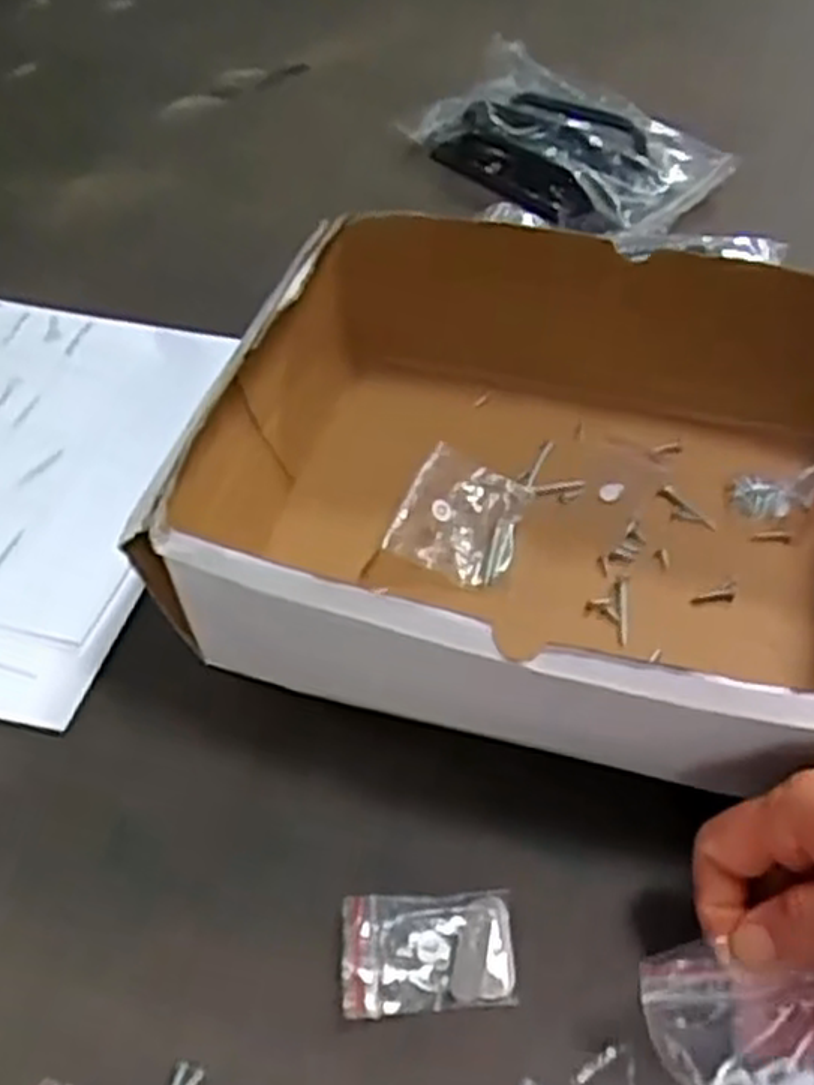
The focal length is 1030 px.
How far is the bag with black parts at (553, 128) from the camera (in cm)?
66.4
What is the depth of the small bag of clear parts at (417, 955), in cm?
35.9
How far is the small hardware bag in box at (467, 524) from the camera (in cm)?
47.5
